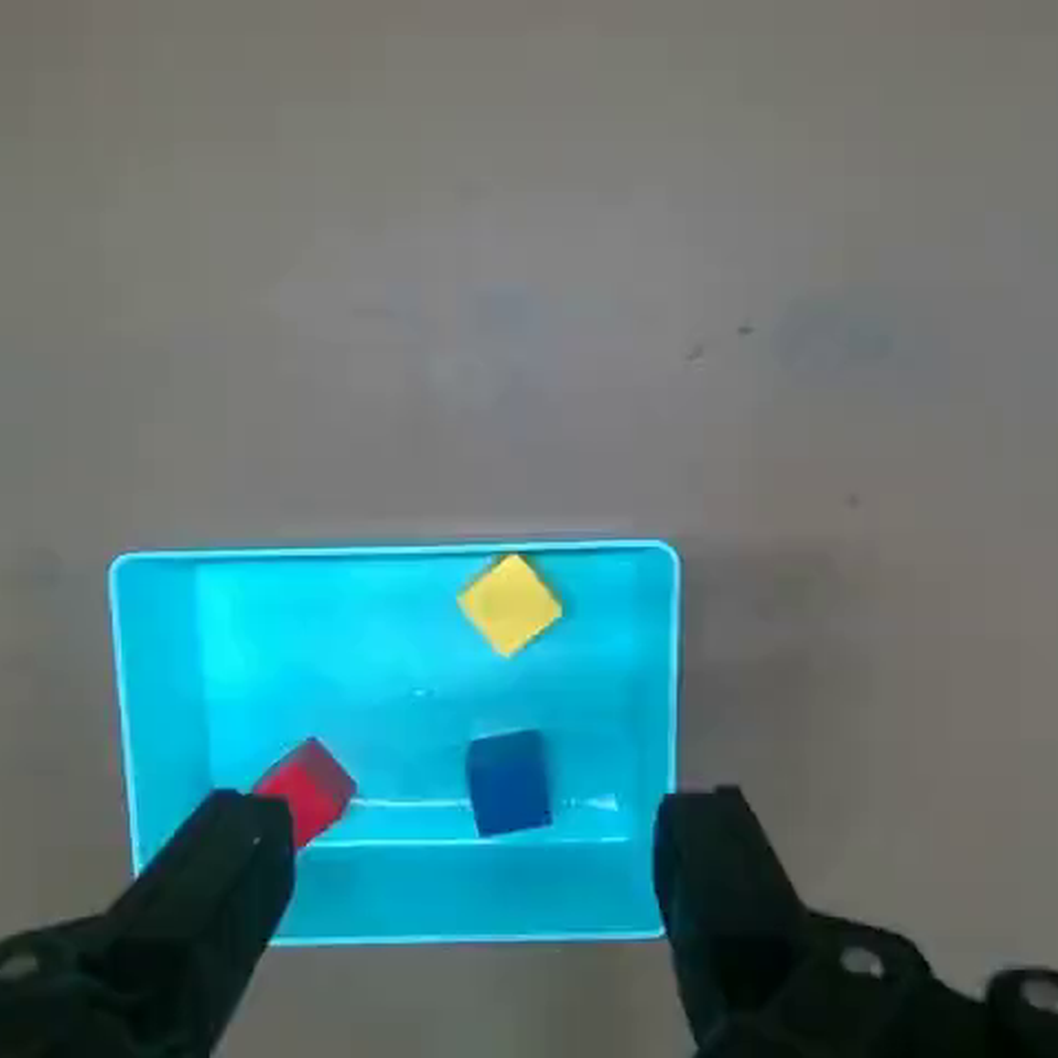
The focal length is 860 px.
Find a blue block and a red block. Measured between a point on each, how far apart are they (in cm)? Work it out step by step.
Blue block: at (505, 761), depth ≈ 54.9 cm
Red block: at (309, 781), depth ≈ 54.5 cm
Gap in the image plane ≈ 12.6 cm
Depth gap = 54.9 - 54.5 = 0.4 cm
Total distance = √(gap in the image plane² + depth gap²) = √(12.6² + 0.4²) = 12.6 cm
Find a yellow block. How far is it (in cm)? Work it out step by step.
Location: (510, 605)
Edges: (479, 629), (541, 579)
Size in pixels = √((541 - 479)² + (629 - 579)²) = 80 px
True size ≈ 5.0 cm
Distance = focal length × true size / size in pixels = 860 × 5.0 / 80 = 53.8 cm
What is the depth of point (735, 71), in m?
0.541
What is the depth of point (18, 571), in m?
0.577
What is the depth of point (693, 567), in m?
0.581
